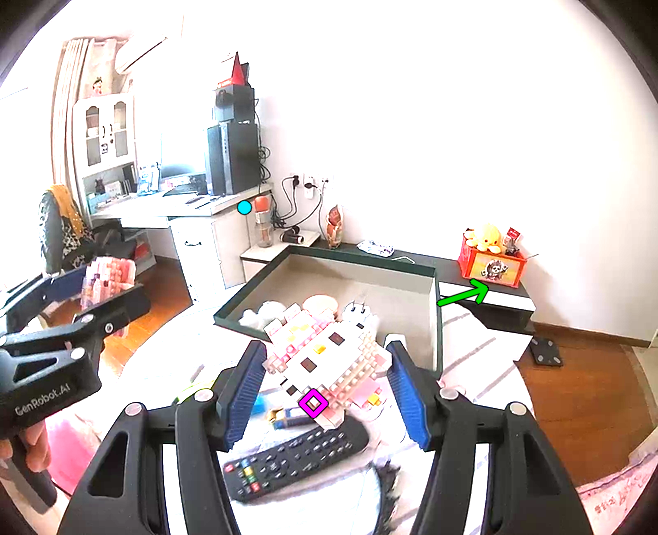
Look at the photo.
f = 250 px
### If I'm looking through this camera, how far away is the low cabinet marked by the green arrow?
100.2 cm

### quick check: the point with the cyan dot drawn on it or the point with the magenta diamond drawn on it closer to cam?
The point with the magenta diamond drawn on it

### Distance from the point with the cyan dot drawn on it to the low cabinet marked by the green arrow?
121.4 cm

